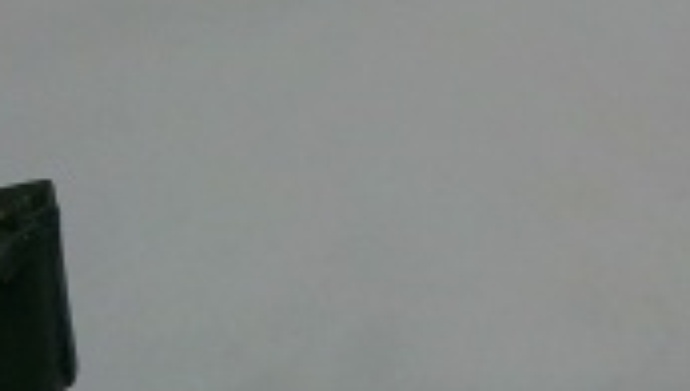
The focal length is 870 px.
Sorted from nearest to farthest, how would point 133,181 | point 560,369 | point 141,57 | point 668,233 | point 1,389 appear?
point 1,389, point 560,369, point 668,233, point 133,181, point 141,57

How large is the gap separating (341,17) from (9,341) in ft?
0.724

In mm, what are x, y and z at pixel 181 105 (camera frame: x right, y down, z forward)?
(-48, -26, 258)

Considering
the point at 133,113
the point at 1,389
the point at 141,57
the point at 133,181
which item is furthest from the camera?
the point at 141,57

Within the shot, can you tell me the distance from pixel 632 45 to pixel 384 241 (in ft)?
0.369

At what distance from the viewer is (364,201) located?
0.739 ft

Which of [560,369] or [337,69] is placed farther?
[337,69]

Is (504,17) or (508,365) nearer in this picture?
(508,365)

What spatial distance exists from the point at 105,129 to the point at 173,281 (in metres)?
0.064

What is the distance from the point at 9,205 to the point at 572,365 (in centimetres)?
13.6

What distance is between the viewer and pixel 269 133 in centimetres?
24.7

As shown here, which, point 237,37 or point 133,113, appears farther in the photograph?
point 237,37

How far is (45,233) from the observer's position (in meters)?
0.087

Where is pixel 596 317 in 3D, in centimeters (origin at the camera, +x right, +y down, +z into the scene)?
(5.8, 2.8, 19.5)

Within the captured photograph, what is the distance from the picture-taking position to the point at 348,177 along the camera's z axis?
23.2 cm

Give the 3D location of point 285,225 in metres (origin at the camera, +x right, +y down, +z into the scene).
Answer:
(-0.015, 0.008, 0.222)

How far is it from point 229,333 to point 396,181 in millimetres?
62

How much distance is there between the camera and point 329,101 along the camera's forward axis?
0.839ft

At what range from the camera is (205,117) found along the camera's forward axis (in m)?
0.254

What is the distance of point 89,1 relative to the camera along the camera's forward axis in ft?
0.989

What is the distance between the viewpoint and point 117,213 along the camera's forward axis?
227mm

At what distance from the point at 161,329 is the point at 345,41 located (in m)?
0.118

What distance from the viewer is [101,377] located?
192 mm
